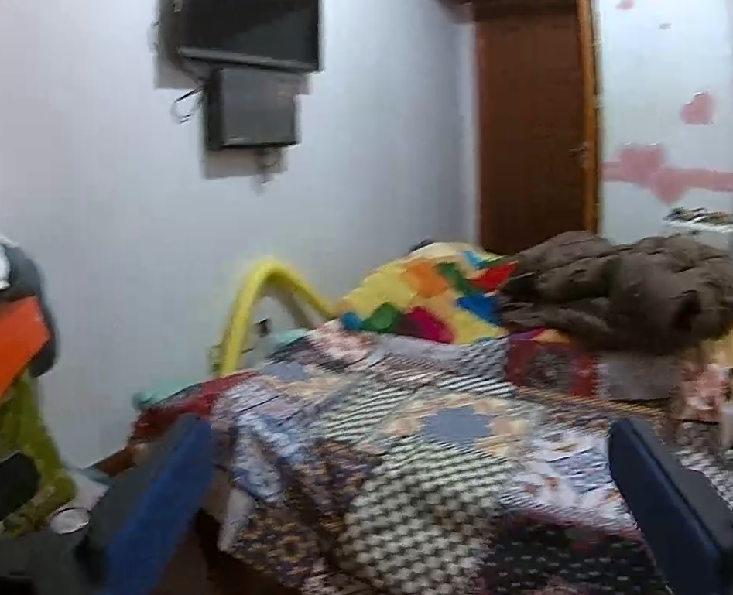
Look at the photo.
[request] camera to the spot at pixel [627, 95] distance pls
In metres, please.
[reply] 2.059 m
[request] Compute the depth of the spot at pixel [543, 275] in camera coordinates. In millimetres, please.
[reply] 1071 mm
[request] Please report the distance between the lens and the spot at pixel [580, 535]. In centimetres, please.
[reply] 49.5 cm
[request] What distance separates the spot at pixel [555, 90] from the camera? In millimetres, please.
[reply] 2790 mm
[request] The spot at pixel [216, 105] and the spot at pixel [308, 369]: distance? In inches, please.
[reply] 38.8 in
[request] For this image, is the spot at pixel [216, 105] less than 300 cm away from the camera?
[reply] yes
